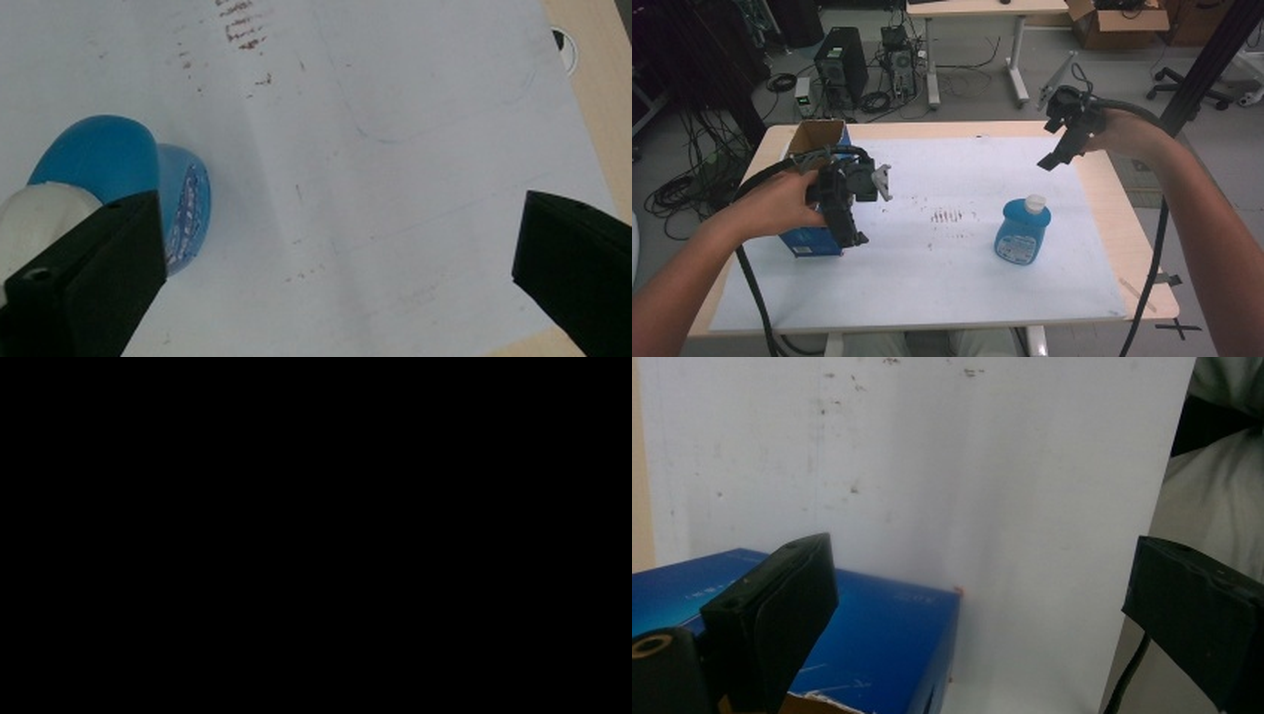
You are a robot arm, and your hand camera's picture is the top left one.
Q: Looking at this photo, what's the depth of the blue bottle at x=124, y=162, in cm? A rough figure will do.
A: Approx. 15 centimetres.
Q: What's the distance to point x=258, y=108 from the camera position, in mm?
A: Approx. 322 millimetres.
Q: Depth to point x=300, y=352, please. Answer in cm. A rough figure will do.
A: Approx. 31 centimetres.
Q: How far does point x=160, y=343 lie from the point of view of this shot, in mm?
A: Approx. 299 millimetres.
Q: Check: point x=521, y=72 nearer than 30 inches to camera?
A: Yes.
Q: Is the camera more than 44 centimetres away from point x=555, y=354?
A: No.
